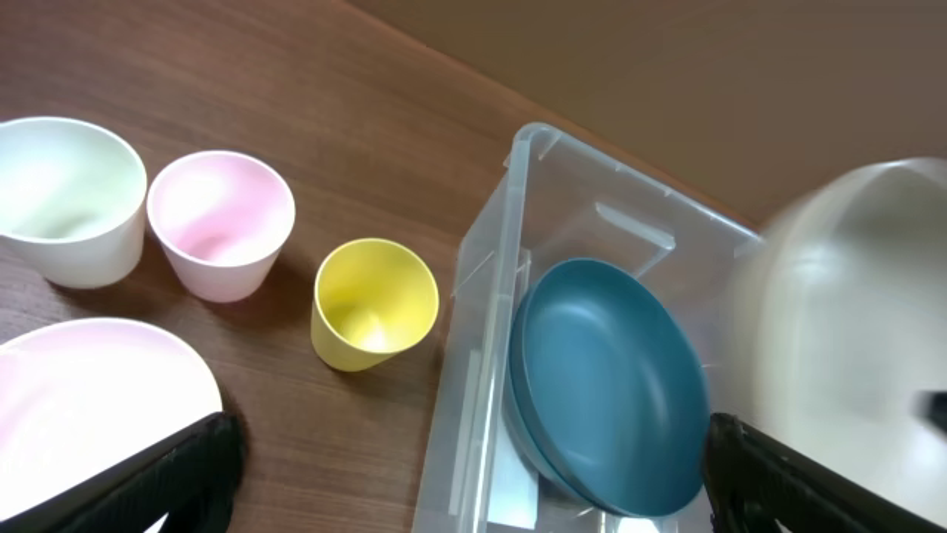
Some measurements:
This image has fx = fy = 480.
Is the yellow cup at column 376, row 287 located on the left relative to the gripper in this image?
A. Yes B. No
Answer: A
From fingertips to the pink cup at column 222, row 206, what's the distance?
A. 0.15 m B. 0.29 m
Answer: B
Give the depth of the pale pink dish at column 107, row 384 relative to the camera.
A. 0.40 m B. 0.28 m
Answer: B
